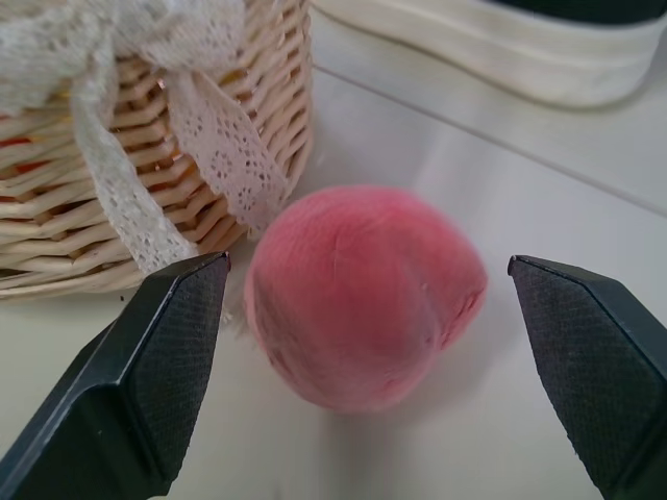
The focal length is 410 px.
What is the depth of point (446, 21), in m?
0.23
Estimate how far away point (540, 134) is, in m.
0.23
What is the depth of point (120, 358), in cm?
5.9
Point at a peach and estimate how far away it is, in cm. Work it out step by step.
Location: (361, 307)
Edge pixels: (280, 376), (430, 207)
Size in pixels = sqrt((430 - 280)**2 + (376 - 207)**2) = 226 px
True size ~ 6.6 cm
Distance from the camera = focal length * true size / size in pixels = 410 * 6.6 / 226 = 12.0 cm
